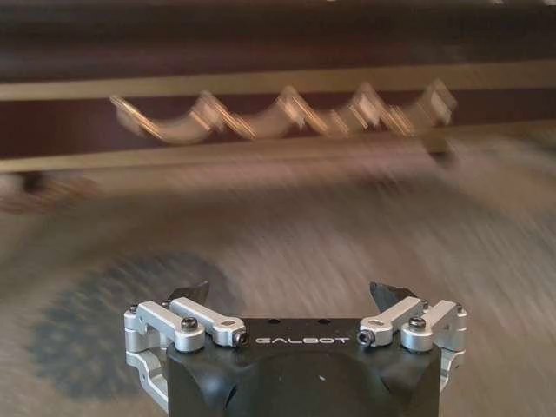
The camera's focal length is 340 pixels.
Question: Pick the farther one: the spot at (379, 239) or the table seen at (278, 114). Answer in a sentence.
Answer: In terms of distance to the camera, between the spot at (379, 239) and the table seen at (278, 114) the larger belongs to the spot at (379, 239).

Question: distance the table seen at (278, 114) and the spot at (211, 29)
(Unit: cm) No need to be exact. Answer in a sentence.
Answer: Going straight from the table seen at (278, 114) to the spot at (211, 29) covers 12 cm.

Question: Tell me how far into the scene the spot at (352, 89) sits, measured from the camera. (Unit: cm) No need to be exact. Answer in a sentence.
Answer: The scene depth at the spot at (352, 89) is 43 cm.

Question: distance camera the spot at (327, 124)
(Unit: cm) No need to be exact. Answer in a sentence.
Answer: Along the camera's viewing axis, the spot at (327, 124) is 44 cm out.

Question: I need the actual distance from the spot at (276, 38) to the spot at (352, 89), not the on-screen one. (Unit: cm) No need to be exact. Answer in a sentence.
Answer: The direct distance between the spot at (276, 38) and the spot at (352, 89) works out to 11 cm.

